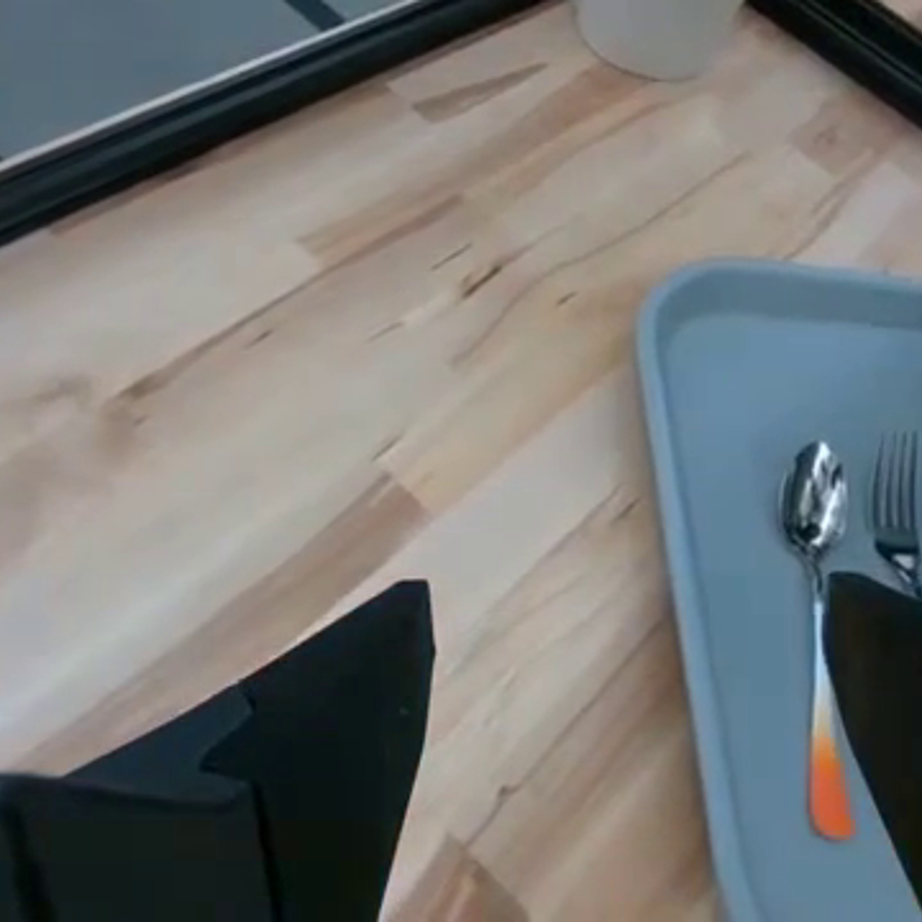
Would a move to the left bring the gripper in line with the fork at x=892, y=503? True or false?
False
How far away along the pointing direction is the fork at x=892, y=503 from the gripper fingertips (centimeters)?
29.1 cm
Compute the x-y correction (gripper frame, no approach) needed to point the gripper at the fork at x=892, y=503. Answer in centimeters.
Right 16.1 cm; down 10.3 cm
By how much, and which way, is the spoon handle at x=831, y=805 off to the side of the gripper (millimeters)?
Right 102 mm
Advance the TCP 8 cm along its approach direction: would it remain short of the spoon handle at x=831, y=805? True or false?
True
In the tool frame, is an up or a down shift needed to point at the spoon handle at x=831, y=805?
Down
